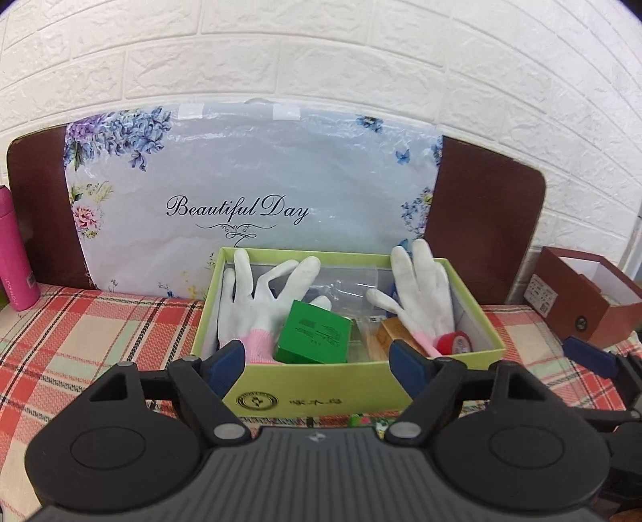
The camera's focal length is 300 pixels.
[request] If you measured straight from the surface at (266,90) to the surface at (216,77) with a ruler, what would you get?
[reply] Somewhere around 62 mm.
[request] So how far is the surface at (330,463) from the surface at (430,77)?
[reply] Roughly 389 mm in a straight line.
[request] How far back from the lens is the surface at (330,463)?
[reply] 50 mm from the camera.
